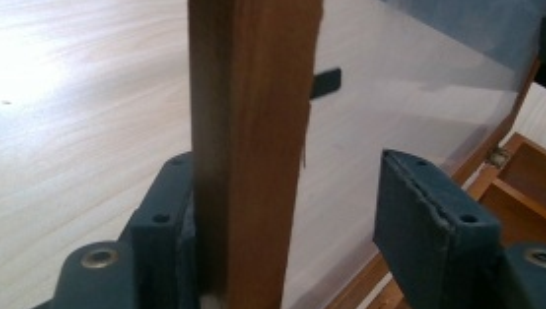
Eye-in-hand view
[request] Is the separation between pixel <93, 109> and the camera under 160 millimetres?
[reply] No
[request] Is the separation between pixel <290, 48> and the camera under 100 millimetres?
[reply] Yes
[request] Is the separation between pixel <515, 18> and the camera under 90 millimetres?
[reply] No
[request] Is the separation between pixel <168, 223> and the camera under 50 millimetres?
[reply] No
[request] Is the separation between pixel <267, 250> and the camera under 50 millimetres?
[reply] No
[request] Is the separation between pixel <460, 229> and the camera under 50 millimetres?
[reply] No
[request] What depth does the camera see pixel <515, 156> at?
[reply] 275 millimetres
